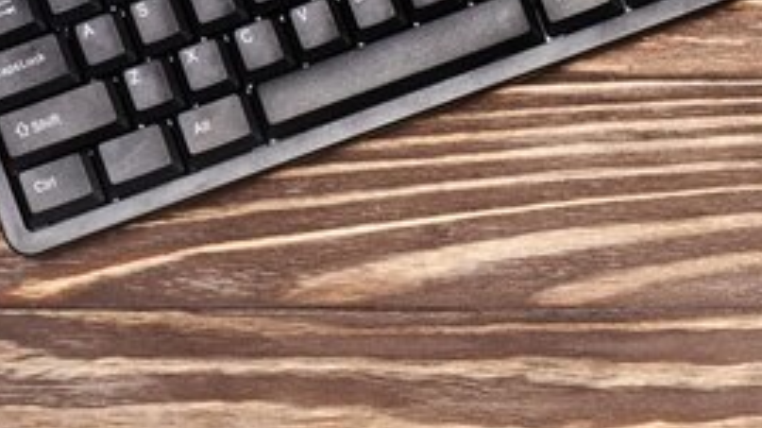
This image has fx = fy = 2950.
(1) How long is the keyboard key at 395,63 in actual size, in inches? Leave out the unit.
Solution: 3.4
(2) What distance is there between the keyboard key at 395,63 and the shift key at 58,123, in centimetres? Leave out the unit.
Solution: 10.4
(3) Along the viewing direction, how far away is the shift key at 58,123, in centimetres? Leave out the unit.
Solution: 90.0
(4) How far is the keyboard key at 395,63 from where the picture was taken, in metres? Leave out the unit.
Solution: 0.910
